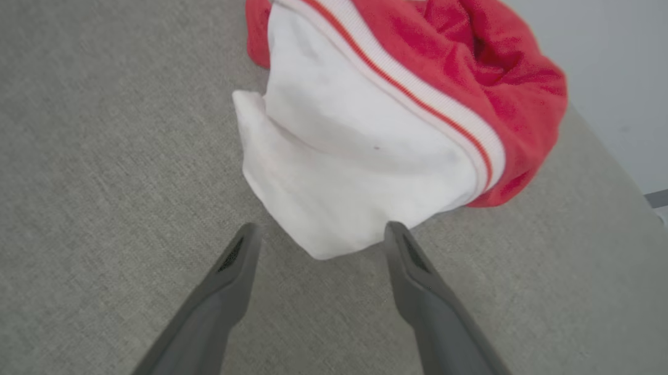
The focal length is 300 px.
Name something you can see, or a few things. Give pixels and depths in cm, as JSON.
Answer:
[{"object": "garment", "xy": [390, 80], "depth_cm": 12.6}]

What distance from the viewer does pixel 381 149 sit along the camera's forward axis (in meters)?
0.12

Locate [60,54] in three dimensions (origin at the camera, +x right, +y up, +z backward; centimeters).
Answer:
(-12.8, 6.2, -12.9)

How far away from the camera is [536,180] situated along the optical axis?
8.74 inches

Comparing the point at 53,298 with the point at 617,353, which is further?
the point at 617,353

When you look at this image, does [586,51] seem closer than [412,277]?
No

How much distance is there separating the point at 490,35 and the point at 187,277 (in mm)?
195

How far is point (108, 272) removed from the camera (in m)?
0.12

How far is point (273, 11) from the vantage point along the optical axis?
0.405 ft

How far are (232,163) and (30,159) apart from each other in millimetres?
85

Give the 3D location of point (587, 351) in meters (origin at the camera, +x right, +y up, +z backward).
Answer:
(0.164, -0.106, -0.204)

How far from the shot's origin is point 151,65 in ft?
0.46

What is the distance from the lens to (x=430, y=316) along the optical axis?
7.4cm

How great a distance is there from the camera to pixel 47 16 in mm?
130

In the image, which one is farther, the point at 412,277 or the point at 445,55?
the point at 445,55

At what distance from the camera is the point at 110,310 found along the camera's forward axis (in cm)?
12.0

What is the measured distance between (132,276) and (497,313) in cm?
19.0

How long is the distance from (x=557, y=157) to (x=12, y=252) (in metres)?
0.33
